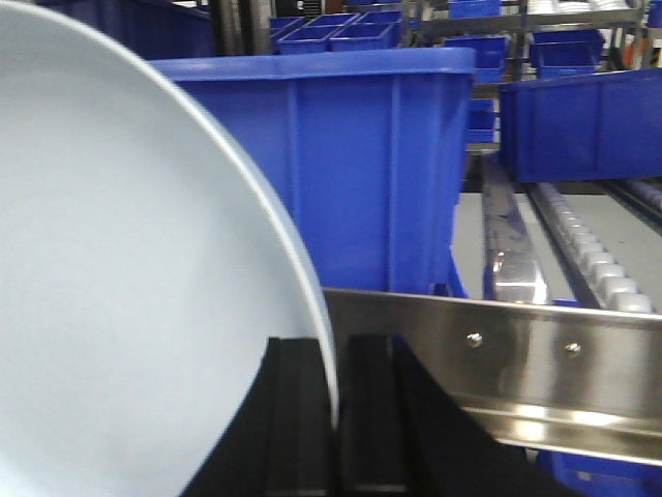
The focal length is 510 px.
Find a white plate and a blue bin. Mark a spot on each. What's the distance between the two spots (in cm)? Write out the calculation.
White plate: pixel (155, 263), depth ≈ 13.6 cm
Blue bin: pixel (592, 126), depth ≈ 83.2 cm
Difference across the image ≈ 50.1 cm
Depth difference = 83.2 - 13.6 = 69.6 cm
Straight-line distance = √(difference across the image² + depth difference²) = √(50.1² + 69.6²) = 85.8 cm
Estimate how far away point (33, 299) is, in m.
0.15
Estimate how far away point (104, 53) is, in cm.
11.4
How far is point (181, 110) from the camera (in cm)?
11.8
